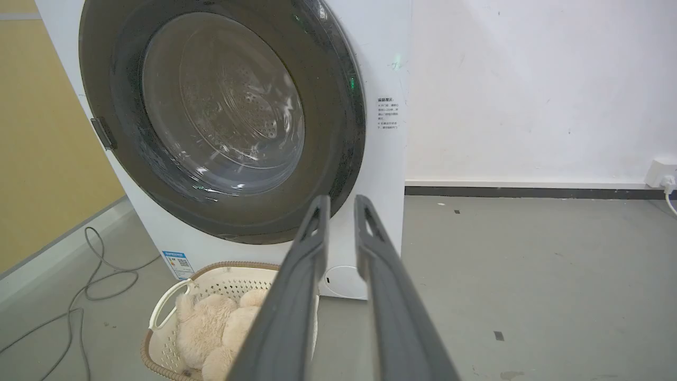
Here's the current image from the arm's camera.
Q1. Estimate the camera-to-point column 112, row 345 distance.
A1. Point column 112, row 345 sits about 23.6 in away.

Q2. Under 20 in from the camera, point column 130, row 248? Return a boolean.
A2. false

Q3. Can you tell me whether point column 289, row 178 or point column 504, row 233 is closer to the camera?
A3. Point column 289, row 178 is closer.

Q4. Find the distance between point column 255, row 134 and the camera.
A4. Depth: 19.5 in.

